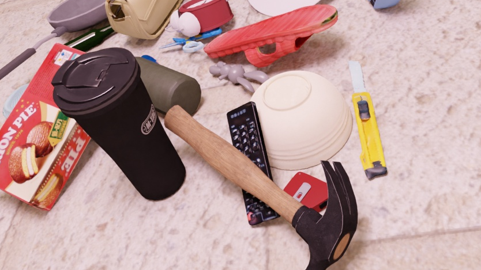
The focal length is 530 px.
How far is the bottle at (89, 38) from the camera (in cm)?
107.0
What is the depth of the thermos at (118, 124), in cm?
68.2
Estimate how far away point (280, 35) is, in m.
0.823
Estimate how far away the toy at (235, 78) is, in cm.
84.7
